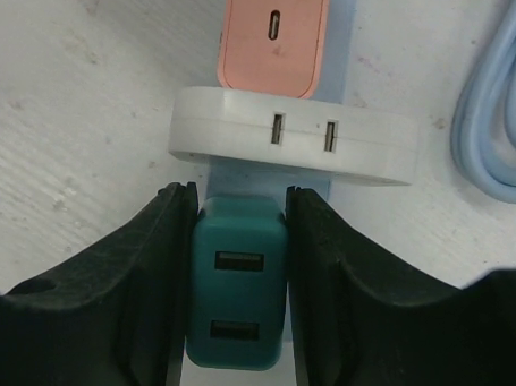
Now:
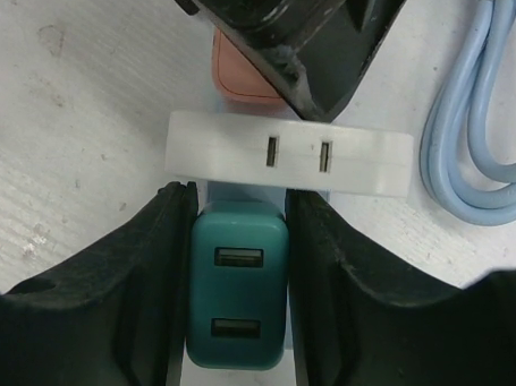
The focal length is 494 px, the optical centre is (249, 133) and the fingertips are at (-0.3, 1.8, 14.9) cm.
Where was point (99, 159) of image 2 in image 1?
[129, 116]
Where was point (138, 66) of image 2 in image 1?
[171, 27]
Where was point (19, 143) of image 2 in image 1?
[54, 97]
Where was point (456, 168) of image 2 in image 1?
[489, 143]
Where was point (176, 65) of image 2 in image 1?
[207, 27]
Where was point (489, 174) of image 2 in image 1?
out of view
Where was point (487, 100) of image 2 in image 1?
out of view
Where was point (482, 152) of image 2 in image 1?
out of view
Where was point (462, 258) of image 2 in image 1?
[489, 237]
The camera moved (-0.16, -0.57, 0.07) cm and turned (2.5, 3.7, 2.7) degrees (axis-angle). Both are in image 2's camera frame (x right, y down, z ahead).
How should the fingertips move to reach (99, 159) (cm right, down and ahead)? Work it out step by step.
In image 1: (129, 116)
Lens distortion: small
Corrected for the turn = (129, 116) rotated by (-2.5, -3.7, -2.7) degrees = (95, 144)
Shift in y = 144 − 159 = -15 px
Pixels from centre = 144 − 133 = 11 px
Depth = (focal length × move down − pixels from centre × move ahead) ÷ shift = (494 × (-0.57) − 11 × 0.07) ÷ (-15) = (-281.58 − 0.77) ÷ (-15) = -282.35 ÷ (-15) = 18.8 cm
Right of the camera = (x − centre x) × depth ÷ focal length = (99 − 249) × 18.8 ÷ 494 = -5.7 cm
Down from the camera = (y − centre y) × depth ÷ focal length = (159 − 133) × 18.8 ÷ 494 = 1.0 cm
From the fingertips = (right, down, depth) − fingertips = (-5.7, 1.0, 18.8) − (-0.3, 1.8, 14.9) = (-5.4, -0.8, 3.9) cm
Would the fingertips close on that exact spot? no
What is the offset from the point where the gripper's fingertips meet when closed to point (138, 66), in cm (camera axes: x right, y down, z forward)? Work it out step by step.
In image 1: (171, 27)
Lens distortion: small, but the shift is too small to rely on once the turn is undone
Estimated depth ≈ 19.6 cm
Right of the camera = (x − centre x) × depth ÷ focal length = (138 − 249) × 19.6 ÷ 494 = -4.4 cm
Down from the camera = (y − centre y) × depth ÷ focal length = (66 − 133) × 19.6 ÷ 494 = -2.7 cm
From the fingertips = (right, down, depth) − fingertips = (-4.4, -2.7, 19.6) − (-0.3, 1.8, 14.9) = (-4.1, -4.5, 4.7) cm
Would the fingertips close on that exact spot? no
